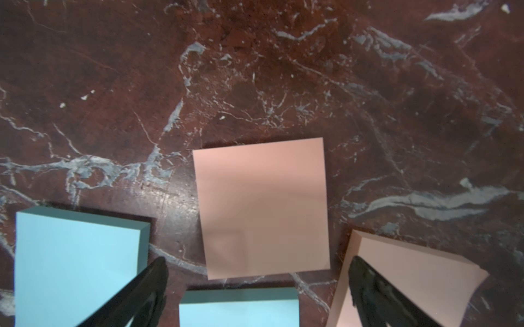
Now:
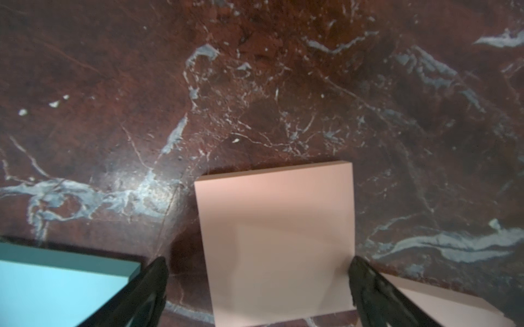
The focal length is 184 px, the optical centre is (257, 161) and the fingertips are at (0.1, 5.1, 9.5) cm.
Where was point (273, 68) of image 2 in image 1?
[249, 56]
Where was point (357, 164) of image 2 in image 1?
[327, 133]
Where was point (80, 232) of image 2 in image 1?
[103, 198]
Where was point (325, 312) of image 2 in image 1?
[308, 269]
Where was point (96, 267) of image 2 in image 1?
[116, 225]
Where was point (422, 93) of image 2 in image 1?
[381, 66]
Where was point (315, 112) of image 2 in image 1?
[287, 90]
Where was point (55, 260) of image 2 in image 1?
[86, 218]
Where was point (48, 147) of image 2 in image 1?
[80, 131]
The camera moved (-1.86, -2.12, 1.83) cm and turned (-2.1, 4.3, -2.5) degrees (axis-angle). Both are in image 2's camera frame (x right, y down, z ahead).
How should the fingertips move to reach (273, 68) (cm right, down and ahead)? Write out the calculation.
In image 1: (249, 56)
Lens distortion: small
Without the rotation = (249, 56) rotated by (2.1, -4.3, 2.5) degrees = (240, 46)
Shift in x = 240 − 273 = -33 px
Pixels from centre = 240 − 257 = -17 px
Depth = (focal length × move right − pixels from centre × move ahead) ÷ shift = (184 × (-1.86) − (-17) × 1.83) ÷ (-33) = (-342.24 − (-31.11)) ÷ (-33) = -311.13 ÷ (-33) = 9.4 cm
Right of the camera ≈ 0.8 cm
Down from the camera ≈ -4.4 cm
From the fingertips = (right, down, depth) − fingertips = (0.8, -4.4, 9.4) − (0.1, 5.1, 9.5) = (0.7, -9.5, -0.1) cm
Is that point where the fingertips would close? no
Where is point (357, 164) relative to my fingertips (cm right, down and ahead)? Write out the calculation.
In image 1: (327, 133)
Lens distortion: small
Without the rotation = (327, 133) rotated by (2.1, -4.3, 2.5) degrees = (313, 130)
Shift in x = 313 − 357 = -44 px
Pixels from centre = 313 − 257 = 56 px
Depth = (focal length × move right − pixels from centre × move ahead) ÷ shift = (184 × (-1.86) − 56 × 1.83) ÷ (-44) = (-342.24 − 102.48) ÷ (-44) = -444.72 ÷ (-44) = 10.1 cm
Right of the camera = (x − centre x) × depth ÷ focal length = (357 − 257) × 10.1 ÷ 184 = 5.5 cm
Down from the camera = (y − centre y) × depth ÷ focal length = (164 − 161) × 10.1 ÷ 184 = 0.2 cm
From the fingertips = (right, down, depth) − fingertips = (5.5, 0.2, 10.1) − (0.1, 5.1, 9.5) = (5.4, -4.9, 0.6) cm
Is that point where the fingertips would close? no
